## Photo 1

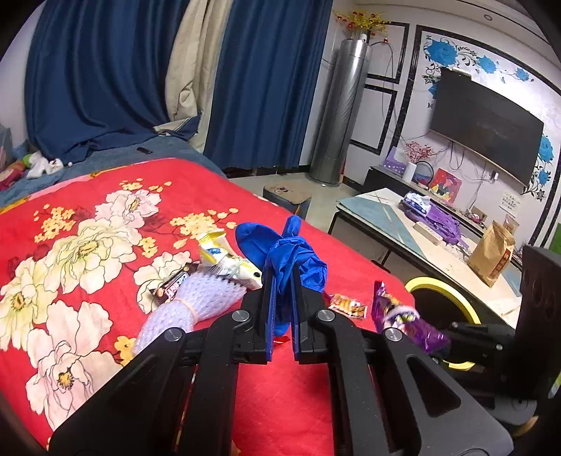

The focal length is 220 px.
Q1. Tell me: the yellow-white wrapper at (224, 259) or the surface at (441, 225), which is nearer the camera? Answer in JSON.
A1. {"result": "yellow-white wrapper at (224, 259)"}

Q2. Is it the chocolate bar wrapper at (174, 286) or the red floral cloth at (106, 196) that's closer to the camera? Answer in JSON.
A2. {"result": "chocolate bar wrapper"}

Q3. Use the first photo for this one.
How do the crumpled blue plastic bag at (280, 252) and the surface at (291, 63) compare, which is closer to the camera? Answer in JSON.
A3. {"result": "crumpled blue plastic bag at (280, 252)"}

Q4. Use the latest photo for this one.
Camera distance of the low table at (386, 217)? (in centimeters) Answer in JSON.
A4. {"result_cm": 93.0}

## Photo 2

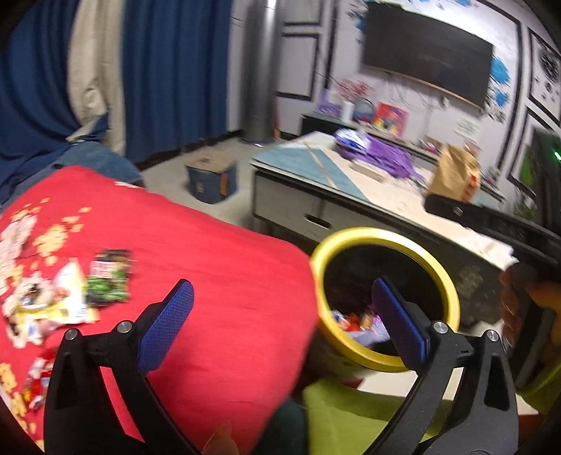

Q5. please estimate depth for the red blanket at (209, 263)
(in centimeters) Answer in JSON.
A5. {"result_cm": 21.5}

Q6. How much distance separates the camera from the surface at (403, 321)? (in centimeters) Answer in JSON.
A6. {"result_cm": 7.1}

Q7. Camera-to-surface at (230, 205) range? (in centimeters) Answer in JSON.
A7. {"result_cm": 130.4}

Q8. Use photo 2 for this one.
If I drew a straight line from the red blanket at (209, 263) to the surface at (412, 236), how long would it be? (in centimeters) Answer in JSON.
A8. {"result_cm": 64.0}

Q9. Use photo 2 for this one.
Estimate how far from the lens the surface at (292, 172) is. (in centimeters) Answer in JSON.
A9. {"result_cm": 76.0}

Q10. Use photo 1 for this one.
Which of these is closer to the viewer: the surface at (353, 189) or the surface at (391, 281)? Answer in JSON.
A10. {"result": "surface at (391, 281)"}

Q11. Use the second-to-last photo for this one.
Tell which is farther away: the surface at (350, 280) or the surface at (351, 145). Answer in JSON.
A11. {"result": "surface at (351, 145)"}

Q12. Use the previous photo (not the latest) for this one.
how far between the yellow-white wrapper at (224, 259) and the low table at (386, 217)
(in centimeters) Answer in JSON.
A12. {"result_cm": 89.6}

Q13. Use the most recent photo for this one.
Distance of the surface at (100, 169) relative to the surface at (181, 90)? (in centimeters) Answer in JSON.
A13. {"result_cm": 127.5}

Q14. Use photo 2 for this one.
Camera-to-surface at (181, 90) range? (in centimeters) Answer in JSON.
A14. {"result_cm": 147.4}

